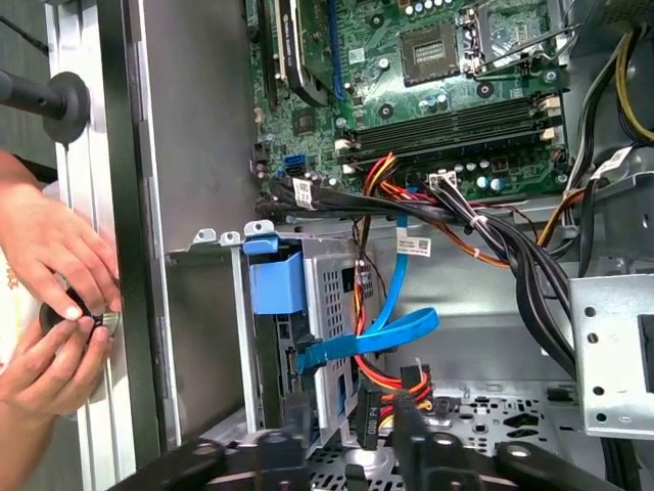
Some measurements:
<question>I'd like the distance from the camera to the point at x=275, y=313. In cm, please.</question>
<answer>Depth: 20.6 cm.</answer>
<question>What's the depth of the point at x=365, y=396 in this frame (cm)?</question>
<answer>Roughly 16.4 cm.</answer>
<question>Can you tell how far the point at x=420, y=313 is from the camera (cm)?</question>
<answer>I'd estimate 21.6 cm.</answer>
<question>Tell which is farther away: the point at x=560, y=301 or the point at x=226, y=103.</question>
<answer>The point at x=226, y=103 is farther.</answer>
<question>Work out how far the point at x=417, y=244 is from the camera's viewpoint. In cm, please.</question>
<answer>It's roughly 27.8 cm from the lens.</answer>
